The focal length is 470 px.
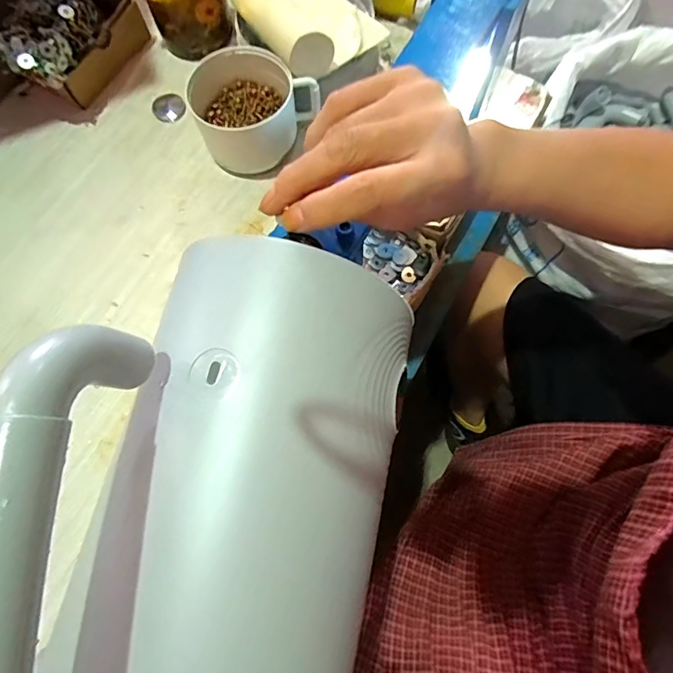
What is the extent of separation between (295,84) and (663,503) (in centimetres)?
48.5

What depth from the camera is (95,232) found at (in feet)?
1.70

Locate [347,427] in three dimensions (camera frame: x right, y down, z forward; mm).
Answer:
(6, 45, 229)

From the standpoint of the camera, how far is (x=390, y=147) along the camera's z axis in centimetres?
22.2

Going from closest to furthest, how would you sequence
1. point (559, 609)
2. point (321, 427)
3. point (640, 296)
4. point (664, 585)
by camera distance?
point (321, 427), point (664, 585), point (559, 609), point (640, 296)

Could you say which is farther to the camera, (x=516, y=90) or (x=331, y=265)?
(x=516, y=90)

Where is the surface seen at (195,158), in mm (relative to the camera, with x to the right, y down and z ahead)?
(-165, -210, 549)

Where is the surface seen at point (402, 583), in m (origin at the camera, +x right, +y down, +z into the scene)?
(0.064, 0.238, 0.449)

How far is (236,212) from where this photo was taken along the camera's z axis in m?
0.52

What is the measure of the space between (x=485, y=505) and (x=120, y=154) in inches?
22.63

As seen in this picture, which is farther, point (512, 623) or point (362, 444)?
point (512, 623)

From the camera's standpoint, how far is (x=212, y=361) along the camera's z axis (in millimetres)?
220

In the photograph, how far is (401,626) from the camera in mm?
427

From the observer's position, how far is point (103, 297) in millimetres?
494

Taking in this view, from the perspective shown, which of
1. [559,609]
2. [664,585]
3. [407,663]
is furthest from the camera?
[559,609]

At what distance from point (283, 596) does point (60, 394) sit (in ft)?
0.48

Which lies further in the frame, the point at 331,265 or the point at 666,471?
the point at 666,471

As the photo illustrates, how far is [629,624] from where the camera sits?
0.806 feet

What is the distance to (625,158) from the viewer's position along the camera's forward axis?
1.059 ft

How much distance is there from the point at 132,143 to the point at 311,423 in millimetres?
485

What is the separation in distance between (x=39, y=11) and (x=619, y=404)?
0.79m

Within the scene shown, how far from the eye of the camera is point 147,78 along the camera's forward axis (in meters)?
0.60

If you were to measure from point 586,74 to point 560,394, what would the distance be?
473 mm
